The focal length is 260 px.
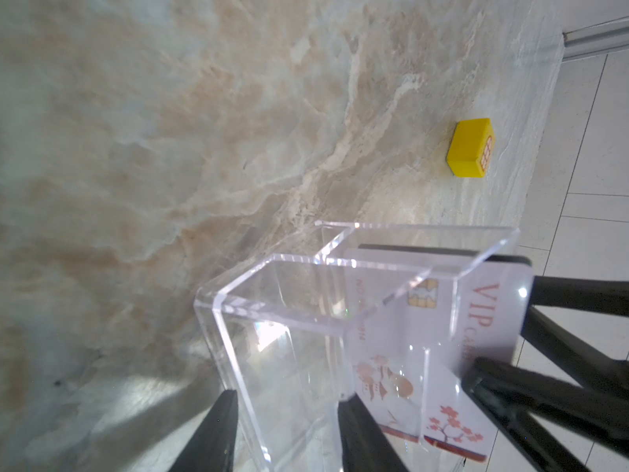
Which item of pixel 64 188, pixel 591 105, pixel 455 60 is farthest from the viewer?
pixel 591 105

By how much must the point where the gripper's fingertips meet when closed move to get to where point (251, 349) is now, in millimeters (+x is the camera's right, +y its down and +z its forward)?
(-14, -14, 9)

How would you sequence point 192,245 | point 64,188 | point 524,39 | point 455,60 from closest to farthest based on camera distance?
1. point 64,188
2. point 192,245
3. point 455,60
4. point 524,39

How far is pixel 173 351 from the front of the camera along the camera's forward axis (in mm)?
76

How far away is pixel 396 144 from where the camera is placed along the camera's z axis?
6.23 inches

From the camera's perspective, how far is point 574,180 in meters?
0.555

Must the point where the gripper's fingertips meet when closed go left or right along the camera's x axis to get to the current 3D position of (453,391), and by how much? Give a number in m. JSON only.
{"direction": "right", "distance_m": 0.064}

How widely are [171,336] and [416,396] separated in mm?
99

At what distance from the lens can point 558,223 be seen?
0.567 meters

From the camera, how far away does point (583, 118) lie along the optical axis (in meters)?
0.548

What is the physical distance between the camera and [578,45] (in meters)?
0.511

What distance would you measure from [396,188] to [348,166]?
2.01 inches

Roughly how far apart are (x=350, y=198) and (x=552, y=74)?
528 mm

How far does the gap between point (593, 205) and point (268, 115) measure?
0.682 meters

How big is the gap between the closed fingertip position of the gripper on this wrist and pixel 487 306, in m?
0.076

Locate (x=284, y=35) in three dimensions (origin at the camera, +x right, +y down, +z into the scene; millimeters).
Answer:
(-11, -62, 90)

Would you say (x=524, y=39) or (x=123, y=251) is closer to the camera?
(x=123, y=251)

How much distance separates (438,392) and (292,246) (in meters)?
0.080

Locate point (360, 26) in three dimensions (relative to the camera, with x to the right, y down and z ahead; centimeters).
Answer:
(1.8, -8.1, 11.7)

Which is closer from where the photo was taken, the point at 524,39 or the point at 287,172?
the point at 287,172

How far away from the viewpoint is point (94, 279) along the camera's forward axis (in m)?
0.059

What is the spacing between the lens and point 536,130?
1.499ft

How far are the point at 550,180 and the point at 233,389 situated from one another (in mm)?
699

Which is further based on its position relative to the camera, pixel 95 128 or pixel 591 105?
pixel 591 105

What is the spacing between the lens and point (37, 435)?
5.4cm

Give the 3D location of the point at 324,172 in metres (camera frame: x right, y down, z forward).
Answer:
(0.003, -0.025, 0.116)

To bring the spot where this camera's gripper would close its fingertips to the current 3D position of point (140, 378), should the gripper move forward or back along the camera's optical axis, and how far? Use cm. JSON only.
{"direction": "back", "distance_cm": 2.1}
